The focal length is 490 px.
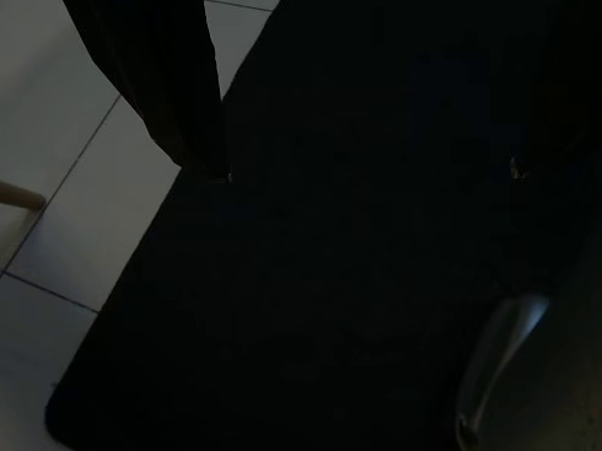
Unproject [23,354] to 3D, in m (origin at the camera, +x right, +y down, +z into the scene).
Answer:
(-0.343, 0.161, 0.620)

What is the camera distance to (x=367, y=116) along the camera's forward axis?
2.110ft

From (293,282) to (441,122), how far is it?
0.278m

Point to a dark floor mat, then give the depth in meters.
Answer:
[345,332], 0.530 meters

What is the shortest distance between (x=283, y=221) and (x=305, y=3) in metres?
0.384

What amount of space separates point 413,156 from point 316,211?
0.140 m

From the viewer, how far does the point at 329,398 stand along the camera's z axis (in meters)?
0.506

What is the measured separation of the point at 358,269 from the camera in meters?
0.557

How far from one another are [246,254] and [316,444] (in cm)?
23.1

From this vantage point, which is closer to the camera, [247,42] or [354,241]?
[354,241]

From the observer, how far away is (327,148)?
0.636 meters

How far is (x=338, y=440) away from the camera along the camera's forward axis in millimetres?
488

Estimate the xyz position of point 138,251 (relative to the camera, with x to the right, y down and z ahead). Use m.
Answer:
(-0.208, 0.033, 0.639)

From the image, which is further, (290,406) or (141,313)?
(141,313)

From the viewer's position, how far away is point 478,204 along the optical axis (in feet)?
1.816

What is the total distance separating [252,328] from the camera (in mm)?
558

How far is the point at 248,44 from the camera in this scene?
76.0 cm

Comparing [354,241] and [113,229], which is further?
[113,229]
